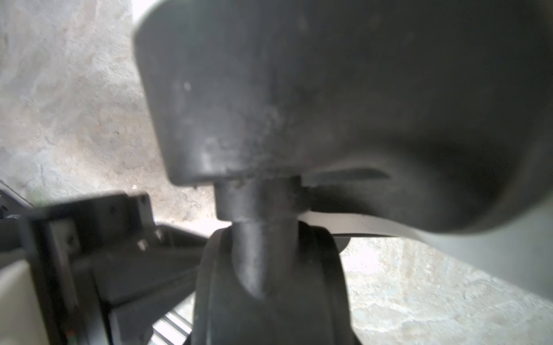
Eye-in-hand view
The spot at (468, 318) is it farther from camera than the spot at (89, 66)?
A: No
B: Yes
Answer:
A
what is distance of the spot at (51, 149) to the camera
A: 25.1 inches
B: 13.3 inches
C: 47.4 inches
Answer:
B
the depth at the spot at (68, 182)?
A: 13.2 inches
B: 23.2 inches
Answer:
A
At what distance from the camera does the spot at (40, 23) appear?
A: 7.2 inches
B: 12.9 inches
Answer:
B
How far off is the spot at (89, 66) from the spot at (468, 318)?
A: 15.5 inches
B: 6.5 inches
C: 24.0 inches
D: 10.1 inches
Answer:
C
